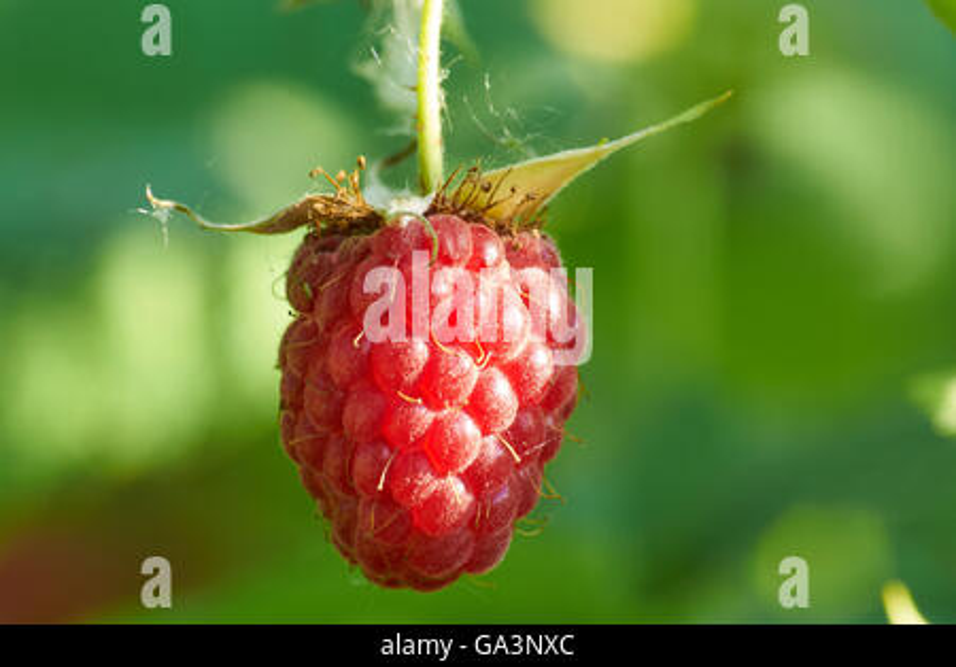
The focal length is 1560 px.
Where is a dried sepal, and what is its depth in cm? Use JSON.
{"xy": [542, 177], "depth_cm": 9.1}
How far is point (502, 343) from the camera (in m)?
0.090
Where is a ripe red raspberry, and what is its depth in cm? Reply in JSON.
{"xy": [425, 389], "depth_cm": 9.0}
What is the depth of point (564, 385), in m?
0.094
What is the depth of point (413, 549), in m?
0.092
